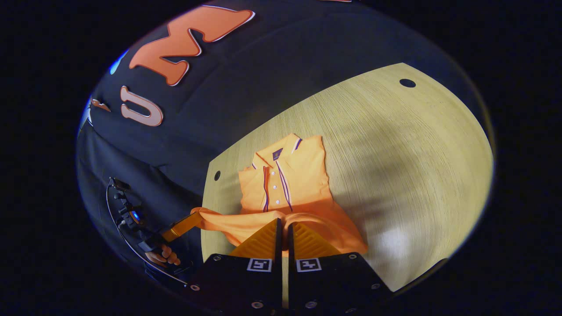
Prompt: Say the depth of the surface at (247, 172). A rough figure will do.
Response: Its depth is about 17 in.

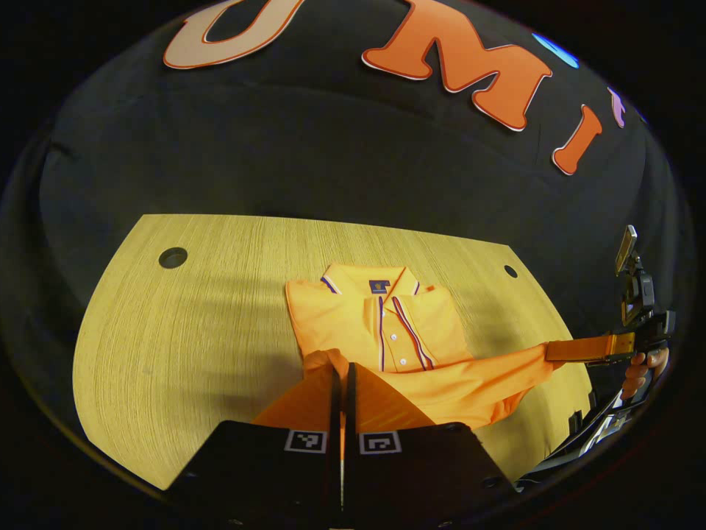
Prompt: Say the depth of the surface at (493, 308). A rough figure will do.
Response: Its depth is about 18 in.

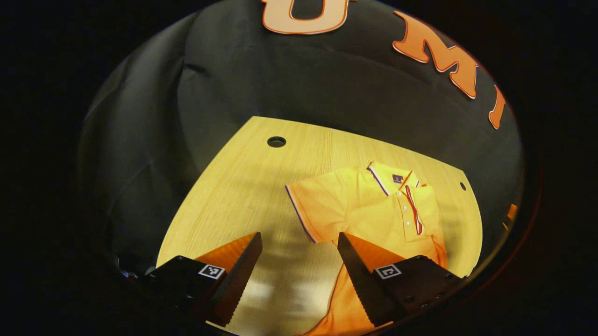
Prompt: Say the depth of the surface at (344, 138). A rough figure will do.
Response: Its depth is about 19 in.

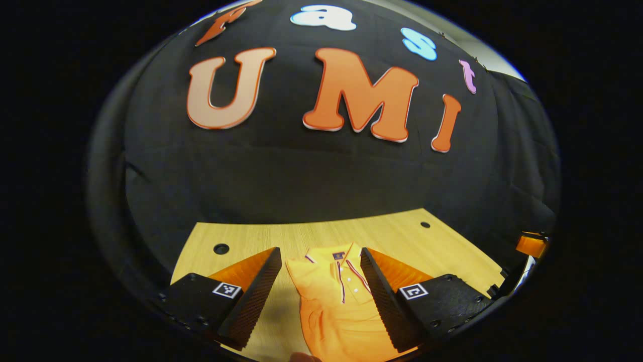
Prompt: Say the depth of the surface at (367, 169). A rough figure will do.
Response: Its depth is about 22 in.

